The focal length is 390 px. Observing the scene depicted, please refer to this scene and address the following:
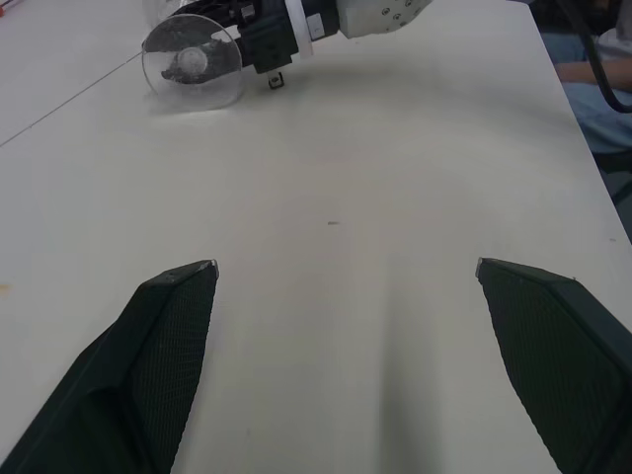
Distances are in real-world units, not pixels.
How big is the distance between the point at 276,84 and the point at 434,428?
0.28 meters

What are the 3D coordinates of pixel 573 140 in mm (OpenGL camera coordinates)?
(192, 74, -290)

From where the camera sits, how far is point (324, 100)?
31.5 cm

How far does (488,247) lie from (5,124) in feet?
1.07

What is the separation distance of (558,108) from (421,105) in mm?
120

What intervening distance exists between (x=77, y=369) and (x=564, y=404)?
0.267 ft

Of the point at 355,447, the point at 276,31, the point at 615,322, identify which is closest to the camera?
the point at 615,322

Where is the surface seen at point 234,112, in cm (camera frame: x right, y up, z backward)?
(-6.2, 9.6, -29.5)

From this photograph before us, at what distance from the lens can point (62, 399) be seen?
2.23 inches

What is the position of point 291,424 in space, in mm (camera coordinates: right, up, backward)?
(-9, -67, -140)

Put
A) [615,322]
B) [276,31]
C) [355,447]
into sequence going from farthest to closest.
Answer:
[276,31] > [355,447] > [615,322]

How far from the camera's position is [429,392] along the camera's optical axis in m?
0.15

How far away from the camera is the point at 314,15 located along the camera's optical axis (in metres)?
0.28

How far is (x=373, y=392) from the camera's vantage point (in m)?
0.15

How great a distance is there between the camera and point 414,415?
146mm

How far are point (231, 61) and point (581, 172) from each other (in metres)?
0.25

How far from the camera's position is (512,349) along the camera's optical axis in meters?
0.09

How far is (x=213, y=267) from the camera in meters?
0.10

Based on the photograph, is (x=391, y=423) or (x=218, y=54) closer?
(x=391, y=423)

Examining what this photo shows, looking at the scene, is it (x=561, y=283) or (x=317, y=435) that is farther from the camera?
(x=317, y=435)

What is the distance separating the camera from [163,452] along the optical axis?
2.61 inches

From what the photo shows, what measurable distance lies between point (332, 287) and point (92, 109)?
238 mm

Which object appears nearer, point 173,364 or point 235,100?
point 173,364
